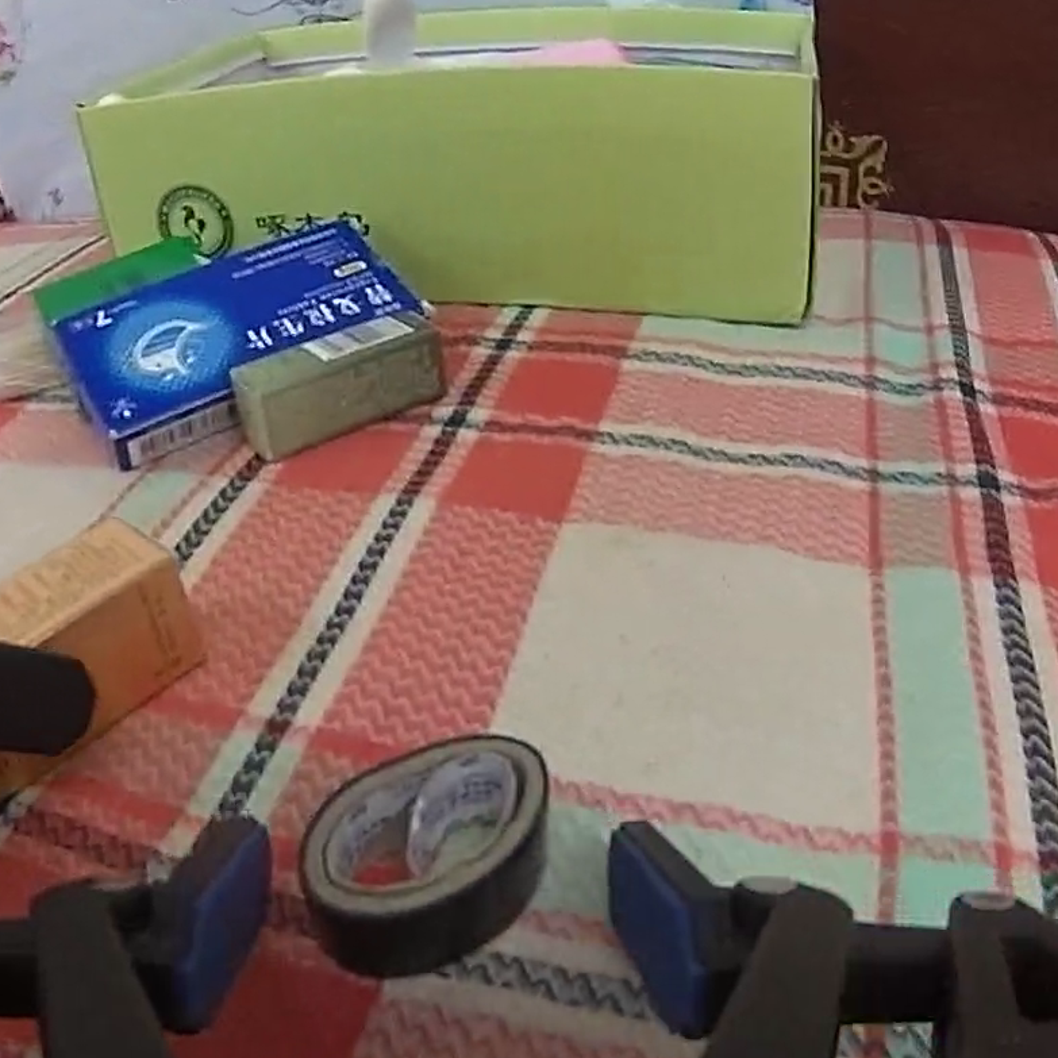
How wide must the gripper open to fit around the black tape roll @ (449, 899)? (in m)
Roughly 0.037 m
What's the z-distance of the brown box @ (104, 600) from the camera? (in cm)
Roughly 19.3 cm
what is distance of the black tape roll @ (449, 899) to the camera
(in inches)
Roughly 5.5 in
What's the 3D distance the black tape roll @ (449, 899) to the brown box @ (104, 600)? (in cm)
Roughly 9.6 cm
